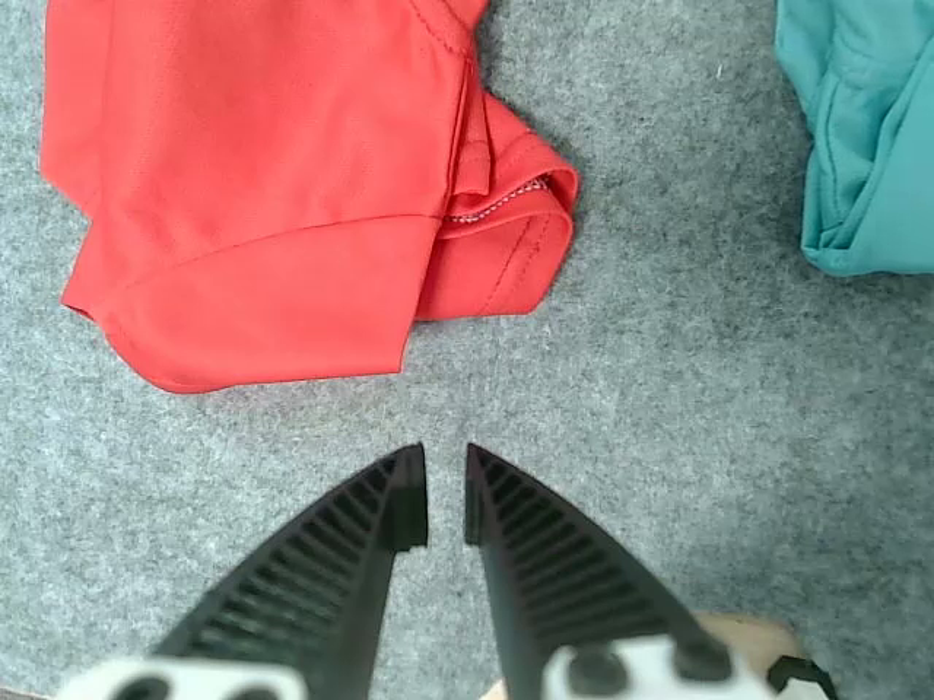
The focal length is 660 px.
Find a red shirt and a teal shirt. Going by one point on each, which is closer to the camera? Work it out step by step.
Red shirt: at (279, 191), depth ≈ 23.1 cm
Teal shirt: at (861, 131), depth ≈ 20.6 cm
Compare the depths: 20.6 < 23.1
Answer: teal shirt
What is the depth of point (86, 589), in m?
0.281
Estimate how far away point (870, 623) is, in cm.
23.1
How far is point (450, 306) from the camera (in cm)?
22.7
